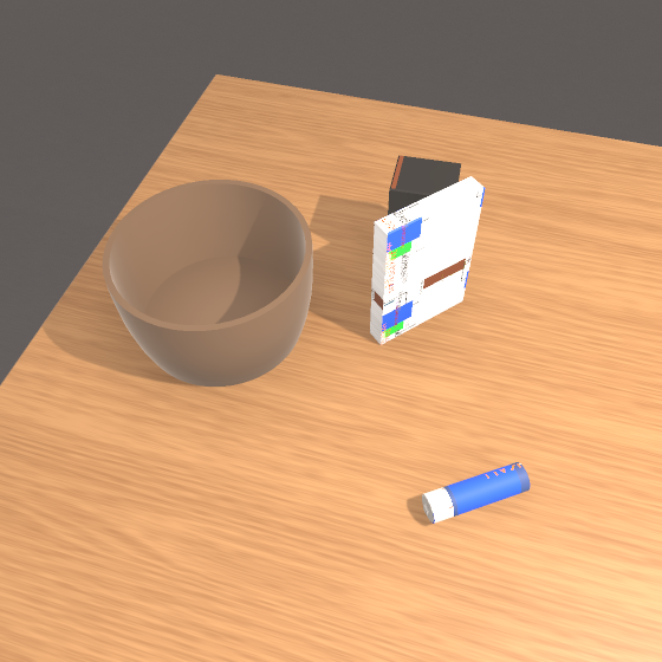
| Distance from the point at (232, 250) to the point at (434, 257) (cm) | 13.1 cm |
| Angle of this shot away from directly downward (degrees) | 38° |
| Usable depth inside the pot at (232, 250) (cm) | 5.3 cm |
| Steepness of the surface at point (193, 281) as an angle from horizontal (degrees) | 0° |
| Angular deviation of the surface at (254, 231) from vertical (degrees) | 7° |
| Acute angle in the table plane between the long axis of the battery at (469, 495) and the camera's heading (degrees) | 72° |
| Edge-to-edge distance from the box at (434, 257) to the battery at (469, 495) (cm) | 9.4 cm |
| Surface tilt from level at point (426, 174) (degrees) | 0° |
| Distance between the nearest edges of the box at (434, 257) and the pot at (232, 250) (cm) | 3.1 cm |
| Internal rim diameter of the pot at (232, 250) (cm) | 10.1 cm |
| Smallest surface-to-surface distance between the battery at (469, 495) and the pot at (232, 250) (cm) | 10.5 cm |
